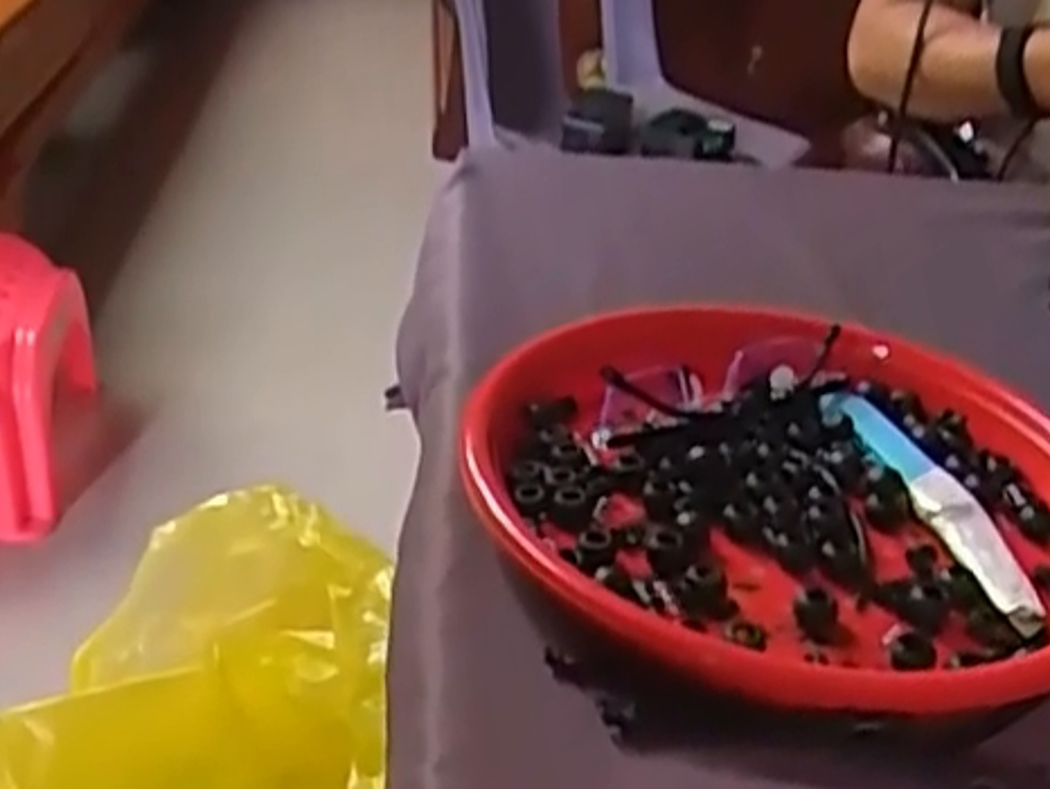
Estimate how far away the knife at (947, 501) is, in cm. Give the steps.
Edge pixels: (833, 392), (1045, 626)
Real span parallel to the image plane ≈ 12.9 cm
Span in the image = sqrt((1045 - 833)^2 + (626 - 392)^2) = 316 px
Focal length ≈ 1370 px
Depth = focal length * real span / span in the image = 1370 * 12.9 / 316 = 55.9 cm
